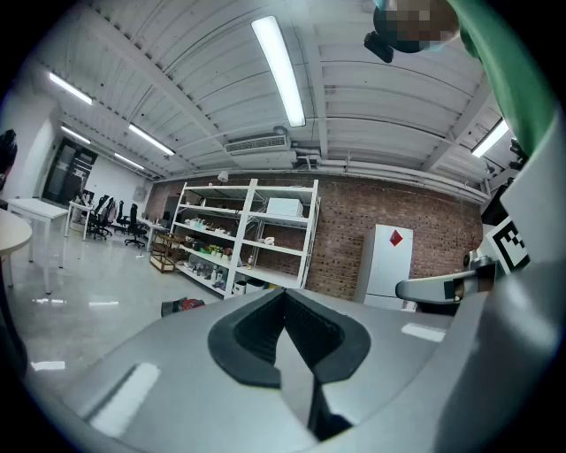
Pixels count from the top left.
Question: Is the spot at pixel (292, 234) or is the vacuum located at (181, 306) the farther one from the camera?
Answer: the spot at pixel (292, 234)

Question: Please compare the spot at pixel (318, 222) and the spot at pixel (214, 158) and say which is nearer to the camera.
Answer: the spot at pixel (318, 222)

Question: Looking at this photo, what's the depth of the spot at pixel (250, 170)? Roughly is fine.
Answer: 2.7 m

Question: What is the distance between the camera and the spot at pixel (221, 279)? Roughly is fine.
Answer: 2.0 m

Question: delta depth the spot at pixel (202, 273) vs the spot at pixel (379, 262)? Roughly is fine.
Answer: 0.8 m

